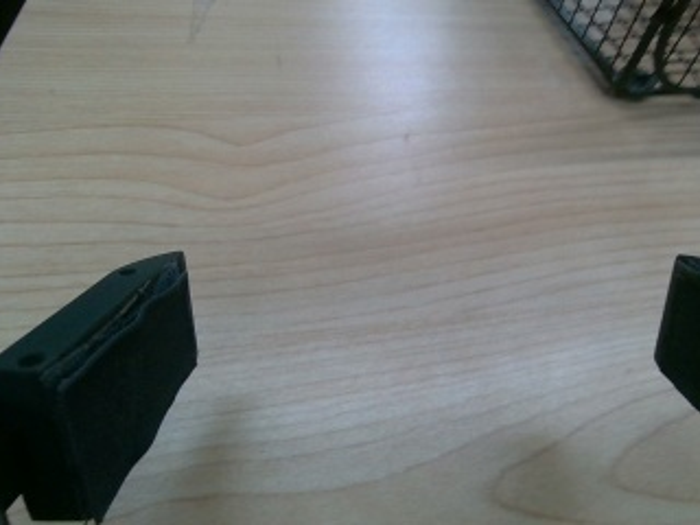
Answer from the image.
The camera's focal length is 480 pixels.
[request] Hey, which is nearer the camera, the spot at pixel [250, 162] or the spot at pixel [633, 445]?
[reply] spot at pixel [633, 445]
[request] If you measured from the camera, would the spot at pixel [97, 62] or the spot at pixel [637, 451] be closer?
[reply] spot at pixel [637, 451]
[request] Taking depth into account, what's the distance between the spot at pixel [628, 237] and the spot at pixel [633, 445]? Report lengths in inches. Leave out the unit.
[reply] 2.7
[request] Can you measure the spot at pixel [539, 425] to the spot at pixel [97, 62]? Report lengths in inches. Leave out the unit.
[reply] 7.9
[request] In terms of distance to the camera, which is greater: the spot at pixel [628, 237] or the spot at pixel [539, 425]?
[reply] spot at pixel [628, 237]
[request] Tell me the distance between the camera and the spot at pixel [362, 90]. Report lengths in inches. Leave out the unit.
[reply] 7.3
